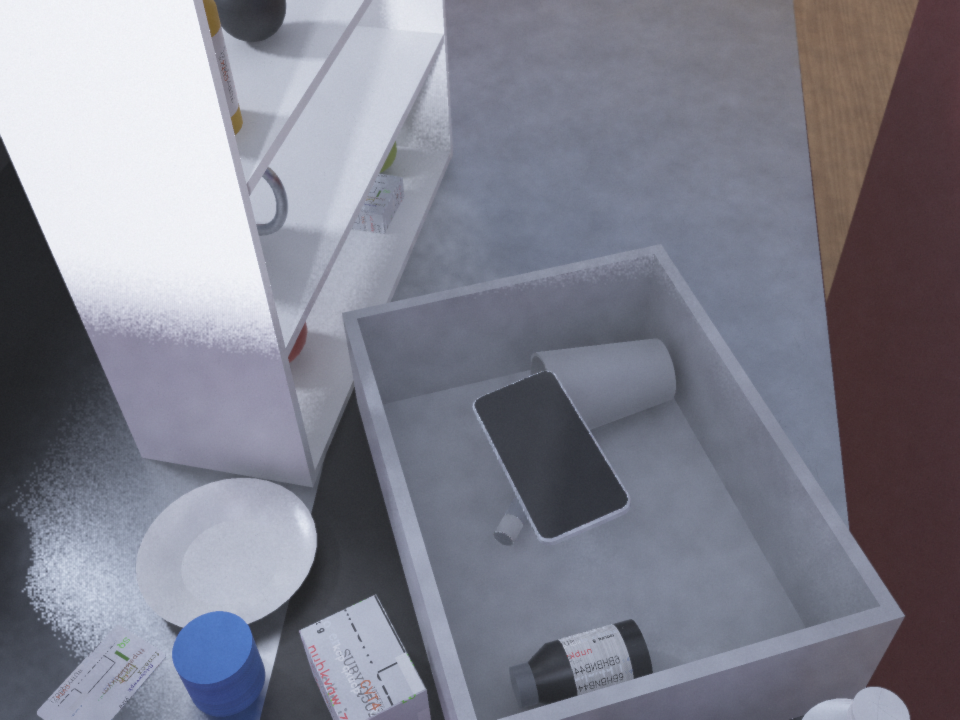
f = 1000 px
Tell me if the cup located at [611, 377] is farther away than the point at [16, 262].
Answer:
no
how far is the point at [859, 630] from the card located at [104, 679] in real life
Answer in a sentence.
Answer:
distance from the card located at [104, 679] to the point at [859, 630] is roughly 55.4 centimetres
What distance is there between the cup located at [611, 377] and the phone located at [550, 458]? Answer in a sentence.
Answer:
Taking depth into account, the cup located at [611, 377] and the phone located at [550, 458] are 11.7 centimetres apart.
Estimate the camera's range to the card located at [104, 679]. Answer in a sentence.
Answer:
The scene depth at the card located at [104, 679] is 77.0 centimetres.
